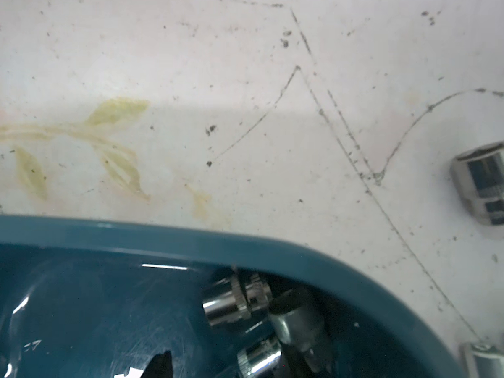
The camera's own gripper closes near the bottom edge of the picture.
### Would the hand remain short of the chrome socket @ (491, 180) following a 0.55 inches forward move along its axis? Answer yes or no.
Yes

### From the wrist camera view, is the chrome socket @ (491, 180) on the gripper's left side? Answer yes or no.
No

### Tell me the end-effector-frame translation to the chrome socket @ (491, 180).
Right by 3.7 inches, up by 2.0 inches, forward by 1.2 inches

